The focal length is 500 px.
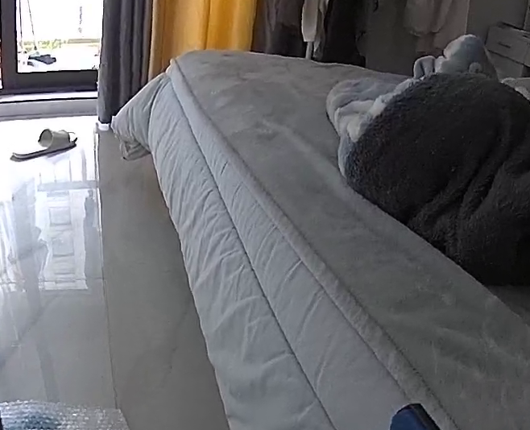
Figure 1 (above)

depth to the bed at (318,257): 461 mm.
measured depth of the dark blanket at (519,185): 416 mm.
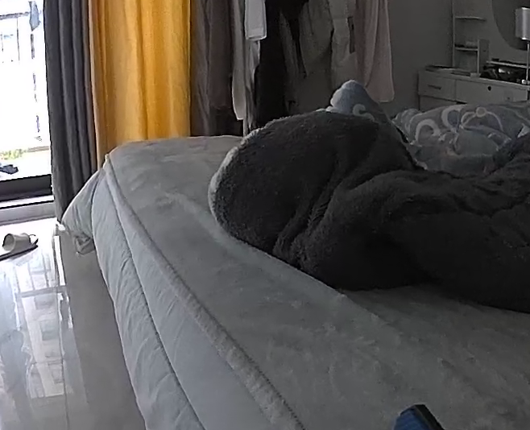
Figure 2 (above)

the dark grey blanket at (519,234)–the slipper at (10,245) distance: 1736 mm.
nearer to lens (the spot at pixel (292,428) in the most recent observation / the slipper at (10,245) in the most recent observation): The spot at pixel (292,428) in the most recent observation.
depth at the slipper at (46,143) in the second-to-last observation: 1641 mm.
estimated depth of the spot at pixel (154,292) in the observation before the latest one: 1049 mm.
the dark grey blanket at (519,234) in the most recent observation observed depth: 526 mm.
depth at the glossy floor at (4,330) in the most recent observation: 1193 mm.
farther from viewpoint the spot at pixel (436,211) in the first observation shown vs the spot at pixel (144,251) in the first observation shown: The spot at pixel (144,251) in the first observation shown.
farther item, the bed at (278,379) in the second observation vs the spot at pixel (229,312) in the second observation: The spot at pixel (229,312) in the second observation.
